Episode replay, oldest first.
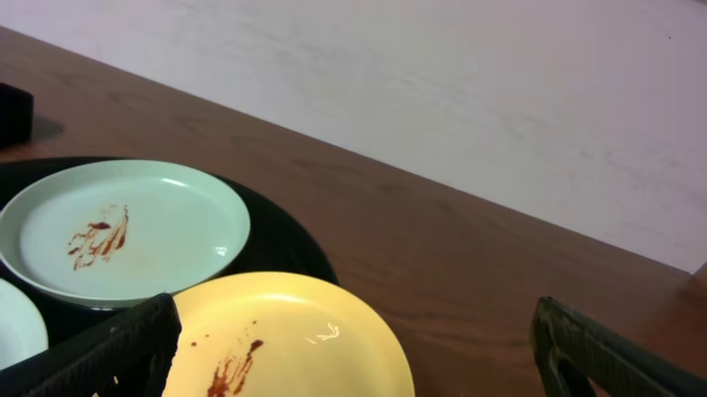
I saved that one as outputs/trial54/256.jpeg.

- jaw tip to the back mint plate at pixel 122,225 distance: 11 inches
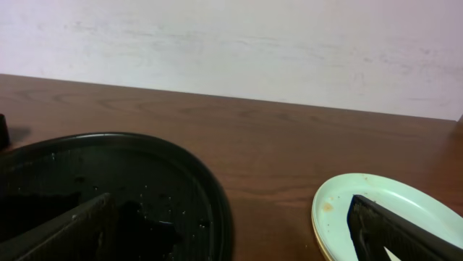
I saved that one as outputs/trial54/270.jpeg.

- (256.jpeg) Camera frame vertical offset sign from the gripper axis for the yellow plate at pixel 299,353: down
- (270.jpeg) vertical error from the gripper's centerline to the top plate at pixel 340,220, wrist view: 6 inches down
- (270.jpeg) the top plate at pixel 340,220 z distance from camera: 11 inches
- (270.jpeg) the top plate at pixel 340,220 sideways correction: 5 inches to the right
